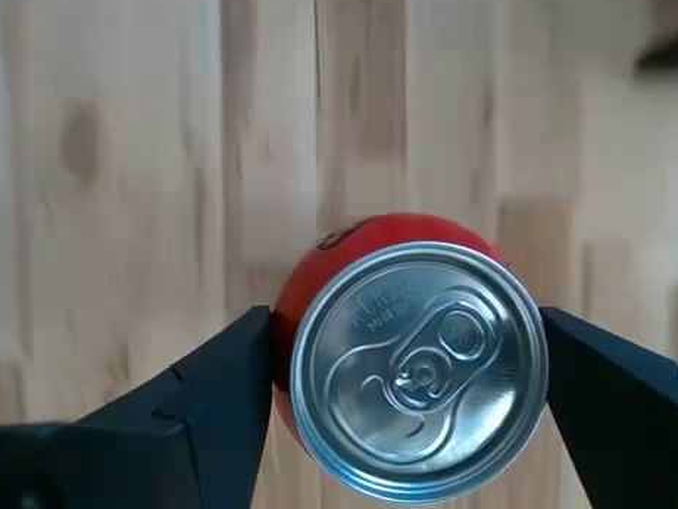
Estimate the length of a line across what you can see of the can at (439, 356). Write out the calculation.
True size ≈ 5.3 cm
Opposite edges: (277, 360), (547, 355)
Apparent size = √((547 - 277)² + (360 - 355)²) = 270 px
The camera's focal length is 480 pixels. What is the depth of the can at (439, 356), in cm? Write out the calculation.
Distance from the camera = focal length × true size / apparent size = 480 × 5.3 / 270 = 9.4 cm
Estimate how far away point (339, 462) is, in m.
0.09
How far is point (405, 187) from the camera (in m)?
0.23
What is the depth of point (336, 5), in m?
0.23
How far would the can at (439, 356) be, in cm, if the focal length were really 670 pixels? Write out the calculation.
Distance from the camera = focal length × true size / apparent size = 670 × 5.3 / 270 = 13.2 cm
